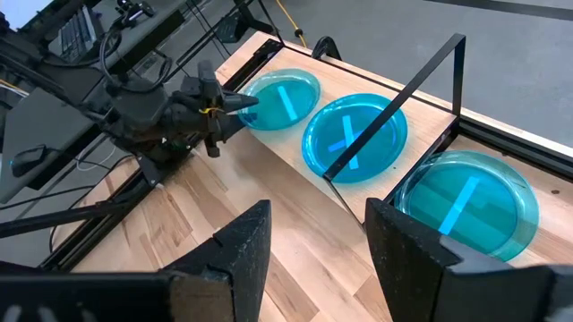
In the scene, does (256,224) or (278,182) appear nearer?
(256,224)

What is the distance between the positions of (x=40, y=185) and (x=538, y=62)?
2.06m

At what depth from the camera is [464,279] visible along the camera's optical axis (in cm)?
5.4

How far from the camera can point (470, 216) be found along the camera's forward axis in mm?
365

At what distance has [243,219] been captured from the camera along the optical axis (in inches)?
3.35

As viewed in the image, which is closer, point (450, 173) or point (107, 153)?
point (450, 173)

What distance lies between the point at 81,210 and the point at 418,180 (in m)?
0.64

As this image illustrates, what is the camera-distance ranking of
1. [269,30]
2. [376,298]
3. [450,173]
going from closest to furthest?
1. [376,298]
2. [450,173]
3. [269,30]

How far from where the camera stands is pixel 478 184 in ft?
1.25

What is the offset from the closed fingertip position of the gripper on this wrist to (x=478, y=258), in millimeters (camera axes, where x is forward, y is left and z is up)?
(-46, -31, -3)

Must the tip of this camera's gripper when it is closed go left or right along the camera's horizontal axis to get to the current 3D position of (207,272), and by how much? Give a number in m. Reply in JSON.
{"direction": "left", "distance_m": 0.027}

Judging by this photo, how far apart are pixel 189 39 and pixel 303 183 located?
2966mm

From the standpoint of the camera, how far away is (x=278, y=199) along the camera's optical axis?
50.3cm

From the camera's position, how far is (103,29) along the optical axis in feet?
2.94

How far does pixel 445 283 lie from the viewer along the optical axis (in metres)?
0.06

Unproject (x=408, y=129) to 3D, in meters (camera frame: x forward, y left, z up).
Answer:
(0.415, -0.167, 0.047)

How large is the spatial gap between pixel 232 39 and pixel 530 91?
2.16 m

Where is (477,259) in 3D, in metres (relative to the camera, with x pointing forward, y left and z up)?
(0.062, -0.040, -0.021)

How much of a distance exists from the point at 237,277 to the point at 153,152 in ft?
2.07

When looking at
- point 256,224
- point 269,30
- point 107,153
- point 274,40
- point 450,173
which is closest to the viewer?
point 256,224

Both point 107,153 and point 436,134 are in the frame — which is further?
point 107,153

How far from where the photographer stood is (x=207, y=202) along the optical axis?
1.860 ft

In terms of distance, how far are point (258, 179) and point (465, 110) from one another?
0.36 m

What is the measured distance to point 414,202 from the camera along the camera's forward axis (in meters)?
0.40

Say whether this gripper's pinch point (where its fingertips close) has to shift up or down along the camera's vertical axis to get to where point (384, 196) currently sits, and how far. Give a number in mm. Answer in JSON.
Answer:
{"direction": "down", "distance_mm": 26}

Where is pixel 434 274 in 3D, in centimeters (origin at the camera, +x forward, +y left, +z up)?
(6.3, -3.1, -2.4)

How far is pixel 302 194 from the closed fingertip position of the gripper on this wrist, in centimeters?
38.0
